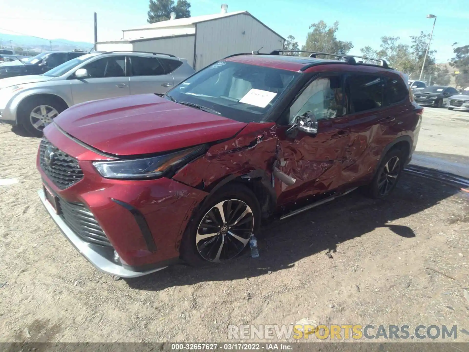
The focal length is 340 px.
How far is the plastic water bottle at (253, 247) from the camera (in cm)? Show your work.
Endpoints: (251, 234), (255, 258)
True span ≈ 22.9 cm
Span in pixels = √((255 - 251)² + (258 - 234)²) = 24 px
Distance = focal length · true span / span in pixels = 340 · 22.9 / 24 = 324.4 cm
